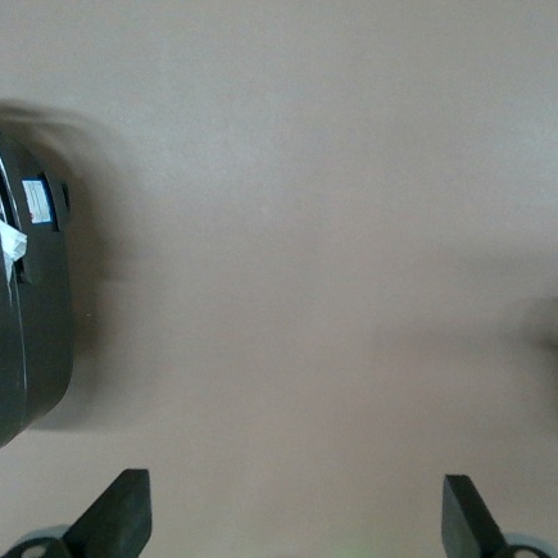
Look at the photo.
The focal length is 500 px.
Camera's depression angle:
78 deg
